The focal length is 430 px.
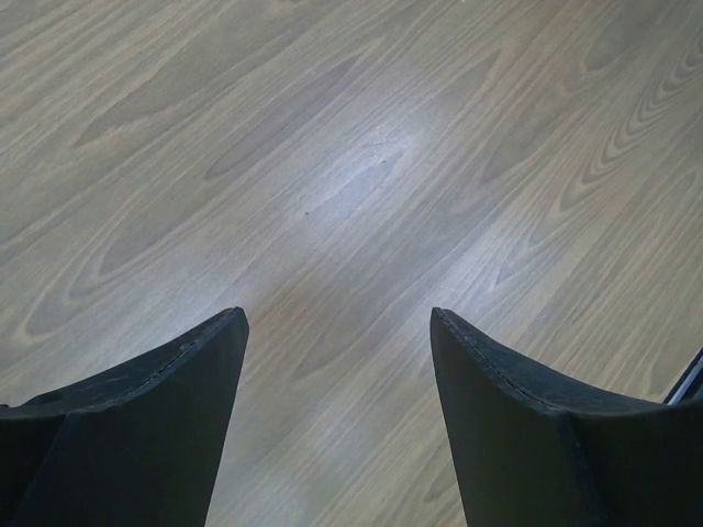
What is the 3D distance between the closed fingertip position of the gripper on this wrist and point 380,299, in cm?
17.8

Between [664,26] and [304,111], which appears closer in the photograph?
[304,111]

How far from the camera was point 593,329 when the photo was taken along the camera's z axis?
363mm

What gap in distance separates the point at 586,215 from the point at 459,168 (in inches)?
4.86

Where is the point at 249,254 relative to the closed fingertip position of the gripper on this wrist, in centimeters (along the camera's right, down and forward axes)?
(-6.9, -2.7, 15.9)

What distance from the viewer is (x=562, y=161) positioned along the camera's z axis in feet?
1.224

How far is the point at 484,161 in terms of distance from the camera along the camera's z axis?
0.356 metres

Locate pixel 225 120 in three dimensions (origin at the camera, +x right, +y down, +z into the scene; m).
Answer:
(-0.095, -0.110, 0.314)

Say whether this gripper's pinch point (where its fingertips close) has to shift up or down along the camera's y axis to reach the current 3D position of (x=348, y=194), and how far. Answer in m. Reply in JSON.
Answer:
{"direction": "up", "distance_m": 0.073}

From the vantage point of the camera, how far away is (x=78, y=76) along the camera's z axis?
0.968ft

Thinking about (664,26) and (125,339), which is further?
(664,26)

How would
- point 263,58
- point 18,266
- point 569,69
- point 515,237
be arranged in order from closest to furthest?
point 18,266
point 263,58
point 515,237
point 569,69

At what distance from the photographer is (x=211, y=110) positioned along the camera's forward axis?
312 mm

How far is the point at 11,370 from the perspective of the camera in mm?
269

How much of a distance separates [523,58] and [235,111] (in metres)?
0.253

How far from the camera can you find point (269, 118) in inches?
12.64

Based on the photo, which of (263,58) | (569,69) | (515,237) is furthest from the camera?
(569,69)

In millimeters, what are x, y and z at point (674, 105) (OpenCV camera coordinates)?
(306, -156, 406)

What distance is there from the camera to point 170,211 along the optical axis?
0.299 metres

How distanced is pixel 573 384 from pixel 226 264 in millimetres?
260

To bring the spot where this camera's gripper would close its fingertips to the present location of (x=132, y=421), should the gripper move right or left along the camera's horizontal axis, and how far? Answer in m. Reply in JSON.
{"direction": "left", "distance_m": 0.032}

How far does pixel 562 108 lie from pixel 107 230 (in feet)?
1.255

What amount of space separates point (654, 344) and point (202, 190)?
398mm

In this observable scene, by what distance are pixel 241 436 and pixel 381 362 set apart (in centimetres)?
11.1

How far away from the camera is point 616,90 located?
1.291 ft

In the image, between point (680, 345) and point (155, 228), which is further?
point (680, 345)

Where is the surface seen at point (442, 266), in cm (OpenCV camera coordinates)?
(6.9, -0.3, 33.9)
